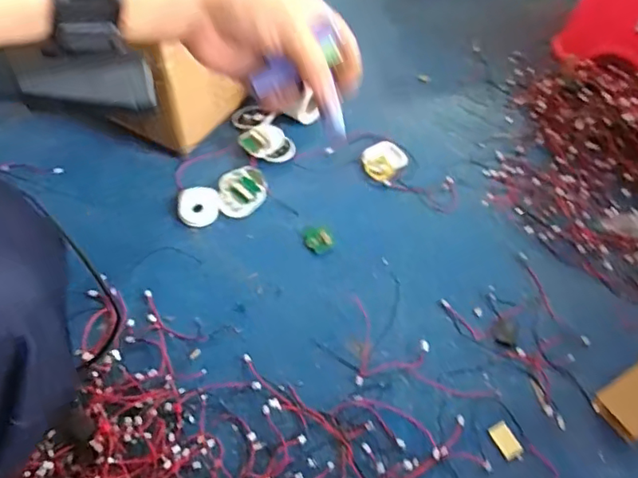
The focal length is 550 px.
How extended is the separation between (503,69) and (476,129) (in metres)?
0.154

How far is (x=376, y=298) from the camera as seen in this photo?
25.07 inches

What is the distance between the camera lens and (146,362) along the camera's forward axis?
1.917ft

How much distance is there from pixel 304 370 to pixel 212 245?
202 millimetres

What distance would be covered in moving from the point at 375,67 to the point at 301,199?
11.82 inches

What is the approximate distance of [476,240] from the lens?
27.40 inches

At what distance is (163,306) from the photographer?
24.87 inches

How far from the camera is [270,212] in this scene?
71.0cm

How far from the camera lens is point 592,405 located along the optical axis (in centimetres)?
57.4

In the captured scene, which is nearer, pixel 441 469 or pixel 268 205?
pixel 441 469

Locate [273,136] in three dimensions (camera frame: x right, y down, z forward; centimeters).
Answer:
(-6.5, -14.5, 77.4)

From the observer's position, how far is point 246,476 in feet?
1.693

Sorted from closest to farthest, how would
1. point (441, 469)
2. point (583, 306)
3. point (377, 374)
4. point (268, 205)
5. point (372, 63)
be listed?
point (441, 469) → point (377, 374) → point (583, 306) → point (268, 205) → point (372, 63)

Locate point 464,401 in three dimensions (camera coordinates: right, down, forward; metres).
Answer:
(0.152, 0.170, 0.571)

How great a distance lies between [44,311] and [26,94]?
11.7cm

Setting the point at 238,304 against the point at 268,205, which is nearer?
the point at 238,304

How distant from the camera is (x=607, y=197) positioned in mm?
733

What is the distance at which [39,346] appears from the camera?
0.254 metres

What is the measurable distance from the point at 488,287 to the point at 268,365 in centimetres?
27.7

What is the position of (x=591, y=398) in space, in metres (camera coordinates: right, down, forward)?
(0.288, 0.169, 0.578)

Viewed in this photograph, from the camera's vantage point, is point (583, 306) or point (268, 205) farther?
point (268, 205)

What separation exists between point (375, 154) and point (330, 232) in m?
0.151

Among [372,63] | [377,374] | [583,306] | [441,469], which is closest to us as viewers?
[441,469]
